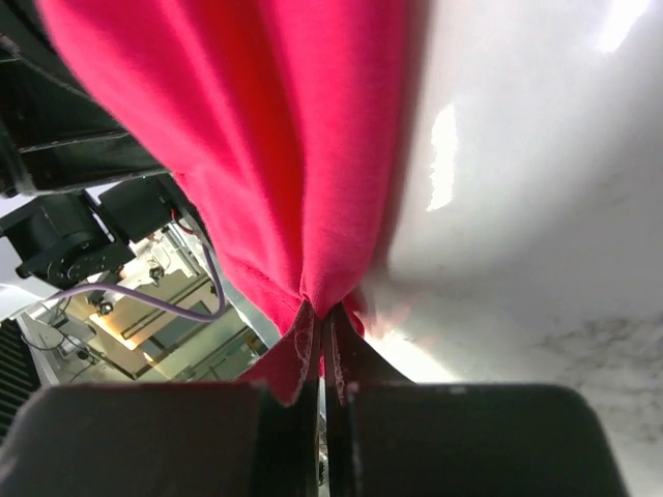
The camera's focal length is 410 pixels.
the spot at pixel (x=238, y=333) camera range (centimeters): 467.3
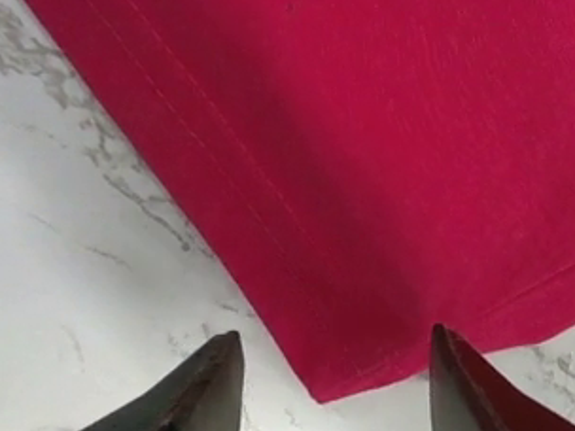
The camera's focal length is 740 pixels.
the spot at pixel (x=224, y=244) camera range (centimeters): 15.6
